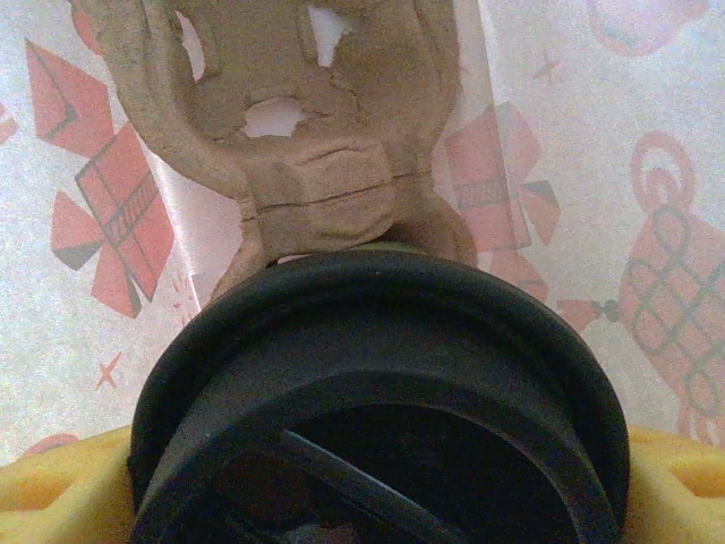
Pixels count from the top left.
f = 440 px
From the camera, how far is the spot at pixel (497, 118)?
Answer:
7.0 inches.
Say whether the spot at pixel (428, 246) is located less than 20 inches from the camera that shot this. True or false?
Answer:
True.
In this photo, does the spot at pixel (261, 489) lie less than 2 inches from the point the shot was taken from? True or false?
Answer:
False.
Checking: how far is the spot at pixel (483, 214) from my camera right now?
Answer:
7.5 inches.
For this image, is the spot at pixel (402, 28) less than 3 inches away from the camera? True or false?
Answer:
False.
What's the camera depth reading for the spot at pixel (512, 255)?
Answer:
7.7 inches.
